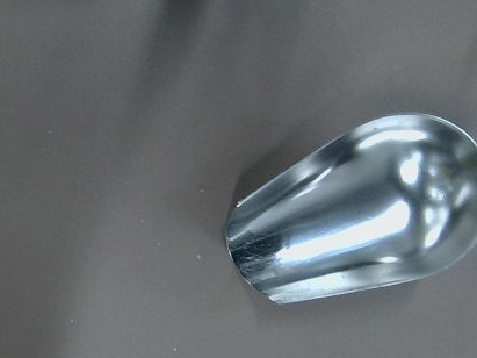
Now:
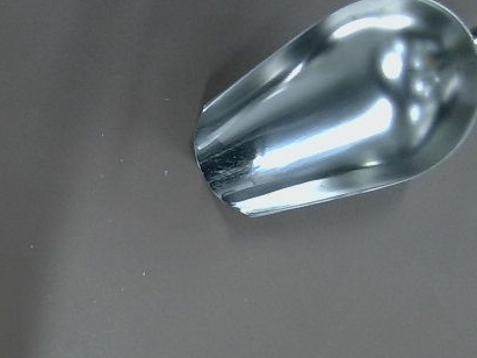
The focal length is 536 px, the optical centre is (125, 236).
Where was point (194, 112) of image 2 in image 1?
[227, 204]
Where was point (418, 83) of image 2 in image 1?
[433, 189]
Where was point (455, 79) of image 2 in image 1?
[466, 187]
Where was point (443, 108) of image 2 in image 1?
[456, 212]
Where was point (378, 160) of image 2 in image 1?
[396, 257]
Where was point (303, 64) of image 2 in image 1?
[331, 168]
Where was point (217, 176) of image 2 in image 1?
[247, 263]
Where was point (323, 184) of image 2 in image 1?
[343, 276]
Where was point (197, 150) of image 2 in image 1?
[230, 240]
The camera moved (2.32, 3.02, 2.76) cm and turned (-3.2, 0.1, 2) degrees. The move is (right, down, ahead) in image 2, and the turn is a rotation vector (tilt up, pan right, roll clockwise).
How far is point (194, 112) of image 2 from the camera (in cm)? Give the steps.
Same point in image 1: (227, 204)
Lens distortion: small
Without the rotation = (227, 204) rotated by (3.2, -0.1, -2) degrees = (225, 170)
Shift in y = 170 - 112 = 58 px
Pixels from centre = 170 - 236 = -66 px
Depth = (focal length * move down - pixels from centre * move ahead) / shift = (536 * 3.02 - (-66) * 2.76) / 58 = (1618.72 - (-182.16)) / 58 = 1800.88 / 58 = 31.0 cm
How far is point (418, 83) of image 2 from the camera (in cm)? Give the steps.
Same point in image 1: (433, 189)
Lens distortion: small
Without the rotation = (433, 189) rotated by (3.2, -0.1, -2) degrees = (432, 148)
Shift in y = 148 - 83 = 65 px
Pixels from centre = 148 - 236 = -88 px
Depth = (focal length * move down - pixels from centre * move ahead) / shift = (536 * 3.02 - (-88) * 2.76) / 65 = (1618.72 - (-242.88)) / 65 = 1861.6 / 65 = 28.6 cm
